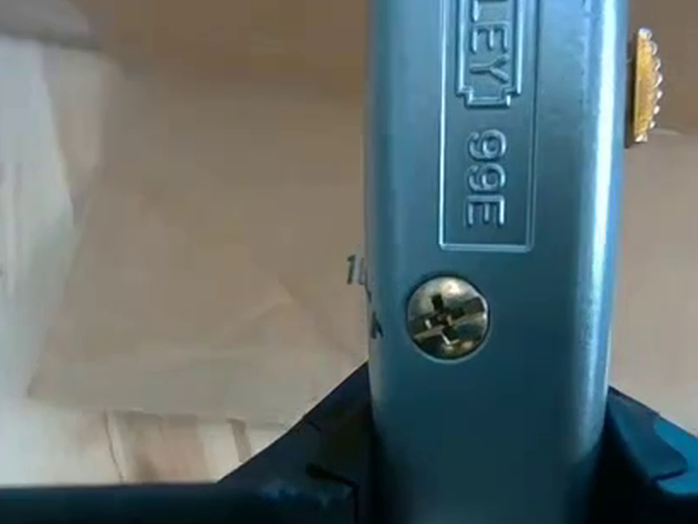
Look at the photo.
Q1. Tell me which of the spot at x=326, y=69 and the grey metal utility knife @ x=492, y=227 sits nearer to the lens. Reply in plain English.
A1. the grey metal utility knife @ x=492, y=227

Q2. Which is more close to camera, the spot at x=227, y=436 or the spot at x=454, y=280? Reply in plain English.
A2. That's the spot at x=454, y=280.

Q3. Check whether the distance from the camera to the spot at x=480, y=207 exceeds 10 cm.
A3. no

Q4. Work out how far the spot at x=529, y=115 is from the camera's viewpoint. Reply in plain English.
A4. 6.1 cm or so.

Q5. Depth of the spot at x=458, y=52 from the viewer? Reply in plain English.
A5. I'd say 6.2 cm.

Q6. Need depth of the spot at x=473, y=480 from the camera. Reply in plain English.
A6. The camera is 6.5 cm from the spot at x=473, y=480.

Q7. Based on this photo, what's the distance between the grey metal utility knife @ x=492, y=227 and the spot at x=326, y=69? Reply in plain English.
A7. It's about 19.1 cm.

